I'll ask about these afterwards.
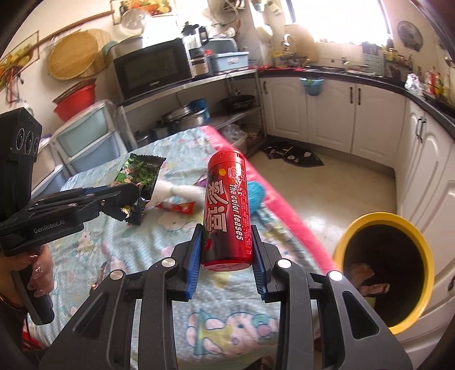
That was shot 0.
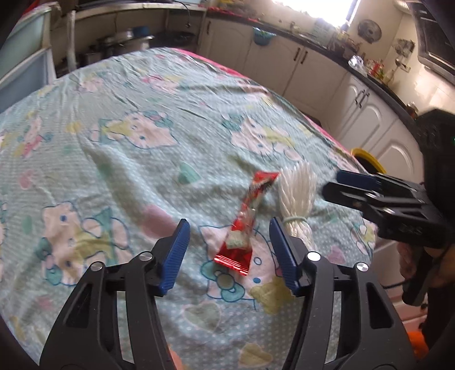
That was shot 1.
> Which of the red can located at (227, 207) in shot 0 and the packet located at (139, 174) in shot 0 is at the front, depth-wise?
the red can
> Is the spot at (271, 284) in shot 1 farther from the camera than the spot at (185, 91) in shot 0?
no
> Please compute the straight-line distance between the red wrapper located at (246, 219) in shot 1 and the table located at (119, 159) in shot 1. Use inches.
5.8 in
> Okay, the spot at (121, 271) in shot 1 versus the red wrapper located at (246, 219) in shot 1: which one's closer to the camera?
the spot at (121, 271) in shot 1
